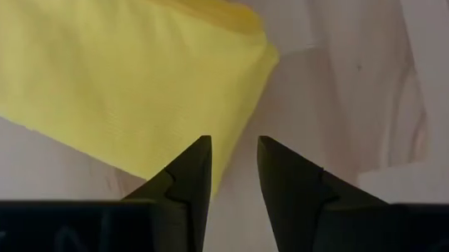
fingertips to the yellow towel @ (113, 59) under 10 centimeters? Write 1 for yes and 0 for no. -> 1
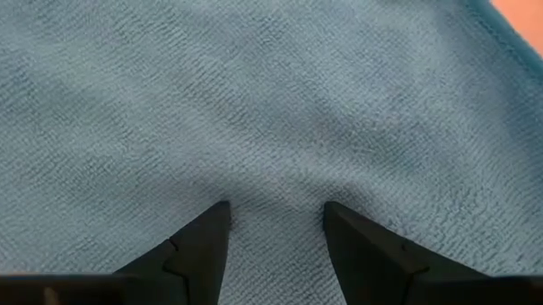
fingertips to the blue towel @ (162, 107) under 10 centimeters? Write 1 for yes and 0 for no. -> 1
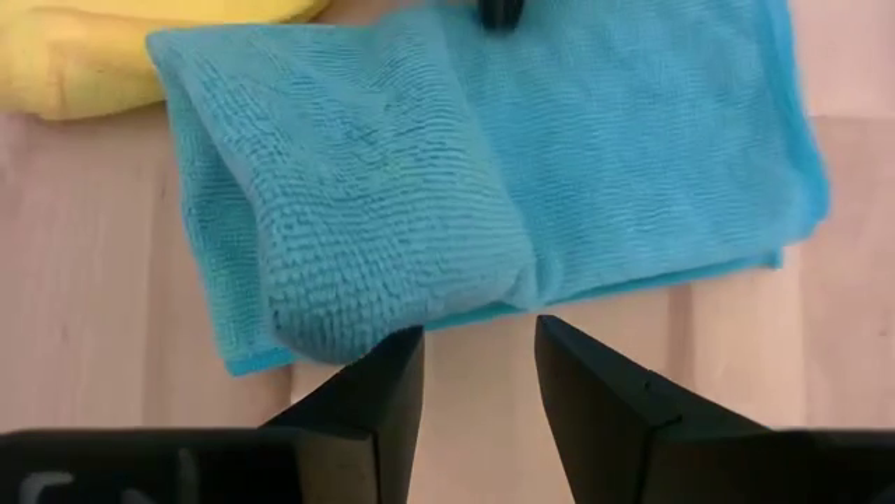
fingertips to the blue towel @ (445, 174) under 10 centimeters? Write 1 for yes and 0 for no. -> 1
